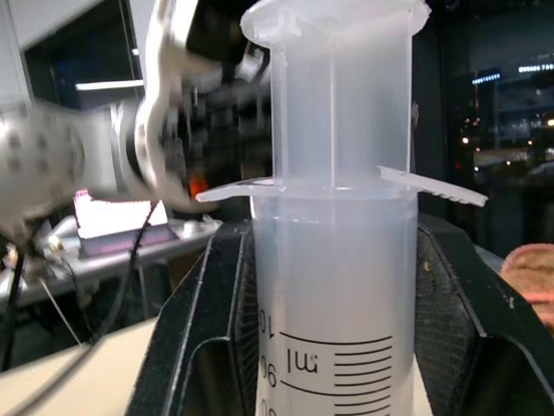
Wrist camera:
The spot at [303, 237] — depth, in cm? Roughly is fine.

About 8 cm.

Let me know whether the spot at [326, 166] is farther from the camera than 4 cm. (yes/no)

Yes.

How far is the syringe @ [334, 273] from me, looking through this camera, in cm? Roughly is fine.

About 7 cm.

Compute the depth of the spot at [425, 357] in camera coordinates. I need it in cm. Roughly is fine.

About 8 cm.

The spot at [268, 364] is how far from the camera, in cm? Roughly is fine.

About 8 cm.

